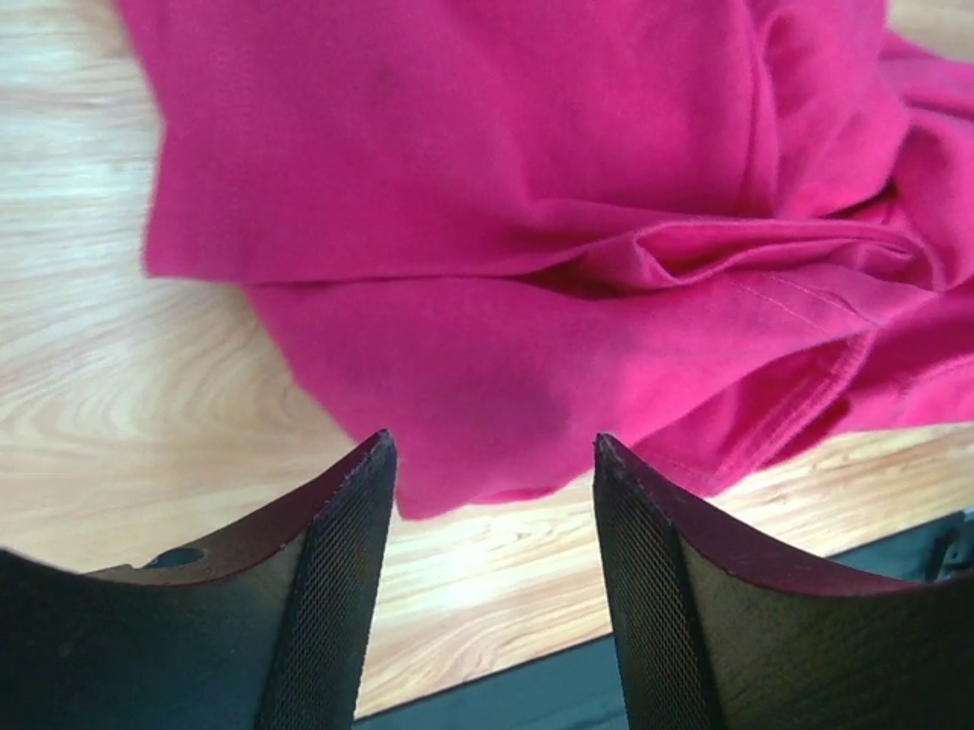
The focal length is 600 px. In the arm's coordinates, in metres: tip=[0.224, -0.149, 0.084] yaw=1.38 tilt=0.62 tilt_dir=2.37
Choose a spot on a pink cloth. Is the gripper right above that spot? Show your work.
Pink cloth: at (515, 227)
Where the gripper would land: (436, 381)
Offset right in the picture ≈ 0.030 m
Offset up in the picture ≈ 0.047 m
Picture right, in the arm's axes = (cos(yaw), sin(yaw)) = (cos(1.38), sin(1.38)) = (0.190, 0.982)
Picture up, in the arm's axes = (-sin(yaw), cos(yaw)) = (-0.982, 0.190)
Move = offset right · picture right + offset up · picture up = 0.030 · (0.190, 0.982) + 0.047 · (-0.982, 0.190) = (-0.040, 0.038) m
Goal = tip + move = (0.224, -0.149) + (-0.040, 0.038) = (0.184, -0.111) m
Length of the move = √((-0.040)² + 0.038²) = 0.055 m
Lined up (within 0.02 m)? 0.055 ≥ 0.02, so no
